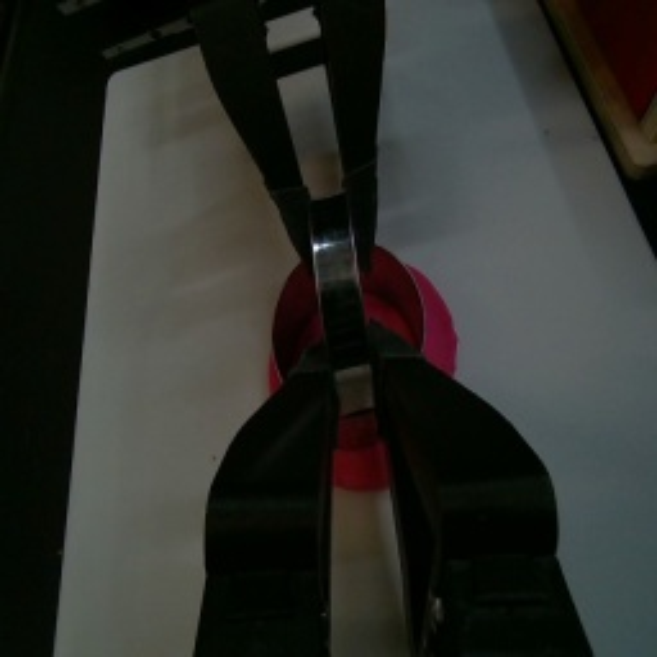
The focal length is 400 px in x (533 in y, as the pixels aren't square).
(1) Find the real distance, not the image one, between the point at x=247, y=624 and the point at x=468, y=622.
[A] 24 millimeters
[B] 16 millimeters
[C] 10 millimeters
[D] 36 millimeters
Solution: D
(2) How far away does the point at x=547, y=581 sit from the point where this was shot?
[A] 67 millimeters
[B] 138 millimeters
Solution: A
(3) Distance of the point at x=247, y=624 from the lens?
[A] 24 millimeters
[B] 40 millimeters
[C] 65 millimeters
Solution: C
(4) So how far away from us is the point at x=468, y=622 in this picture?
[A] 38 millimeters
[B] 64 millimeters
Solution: B
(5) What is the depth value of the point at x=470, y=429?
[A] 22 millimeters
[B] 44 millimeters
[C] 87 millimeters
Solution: C
